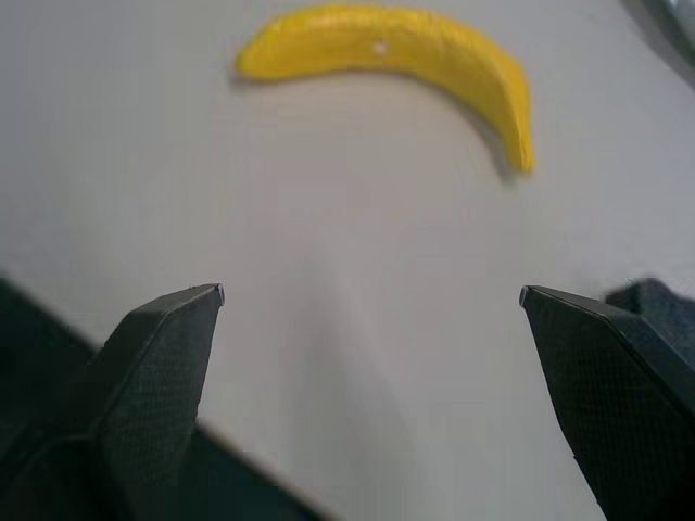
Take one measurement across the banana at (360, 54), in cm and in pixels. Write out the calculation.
Real size ≈ 13.5 cm
Edge pixels: (269, 22), (531, 114)
Size in the image = √((531 - 269)² + (114 - 22)²) = 278 px
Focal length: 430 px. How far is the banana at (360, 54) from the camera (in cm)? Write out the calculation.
Distance = focal length · real size / size in the image = 430 · 13.5 / 278 = 20.9 cm
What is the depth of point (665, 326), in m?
0.176
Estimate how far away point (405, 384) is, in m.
0.158
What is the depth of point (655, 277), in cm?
20.8
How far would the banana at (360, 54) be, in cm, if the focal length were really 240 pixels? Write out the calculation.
Distance = focal length · real size / size in the image = 240 · 13.5 / 278 = 11.7 cm
